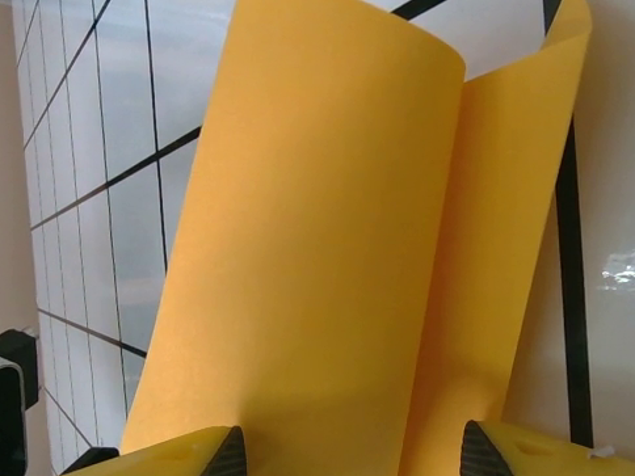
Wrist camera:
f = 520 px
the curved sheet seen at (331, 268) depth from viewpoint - 9.0 centimetres
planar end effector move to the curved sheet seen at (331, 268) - left by 0.4 centimetres; up by 3.1 centimetres
